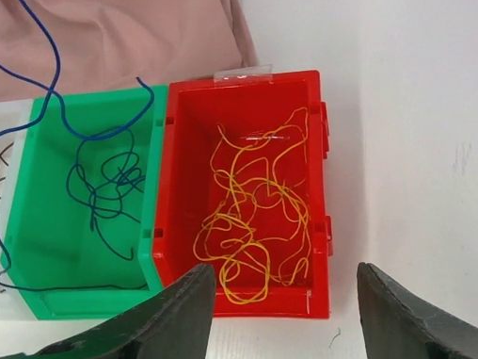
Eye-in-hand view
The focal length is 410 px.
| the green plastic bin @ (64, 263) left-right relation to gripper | Left |
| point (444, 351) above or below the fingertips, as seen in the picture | Below |
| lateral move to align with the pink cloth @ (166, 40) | Left 4.9in |
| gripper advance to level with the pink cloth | 13.2in |
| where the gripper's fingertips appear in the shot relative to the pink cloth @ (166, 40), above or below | Below |
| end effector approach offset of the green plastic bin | 4.5in |
